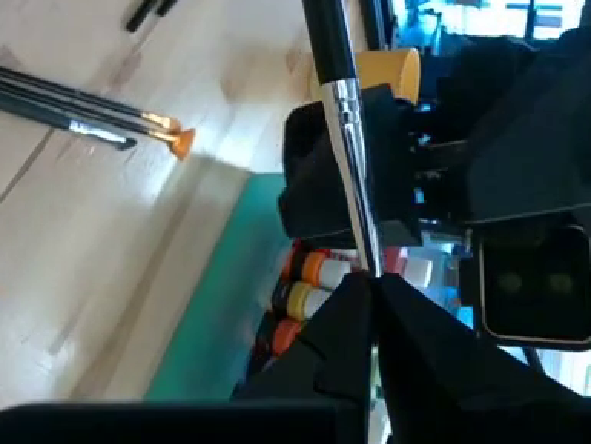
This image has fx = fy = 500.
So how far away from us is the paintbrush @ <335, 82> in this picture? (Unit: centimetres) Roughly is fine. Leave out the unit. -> 9
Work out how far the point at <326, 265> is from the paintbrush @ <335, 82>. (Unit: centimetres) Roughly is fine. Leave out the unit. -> 36
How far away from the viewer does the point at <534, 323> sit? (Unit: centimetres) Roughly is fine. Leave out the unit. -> 18
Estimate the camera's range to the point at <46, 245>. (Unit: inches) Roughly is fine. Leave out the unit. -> 11
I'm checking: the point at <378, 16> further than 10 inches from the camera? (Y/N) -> Y.
